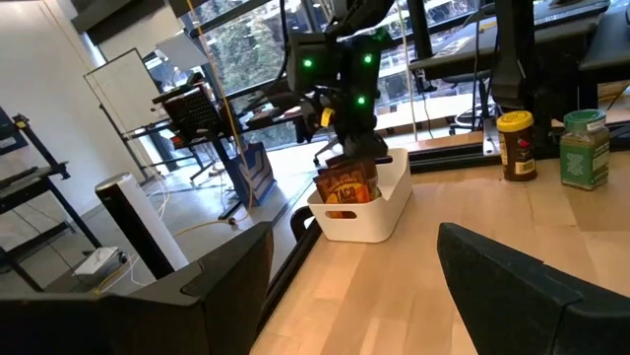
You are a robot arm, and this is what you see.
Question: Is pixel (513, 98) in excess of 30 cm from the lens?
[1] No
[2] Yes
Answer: 2

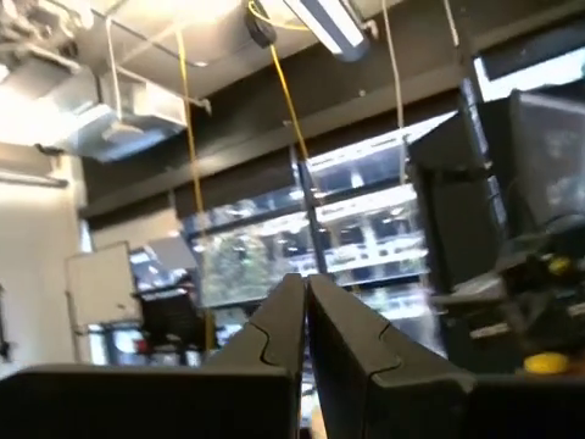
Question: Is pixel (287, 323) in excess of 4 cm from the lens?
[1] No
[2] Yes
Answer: 2

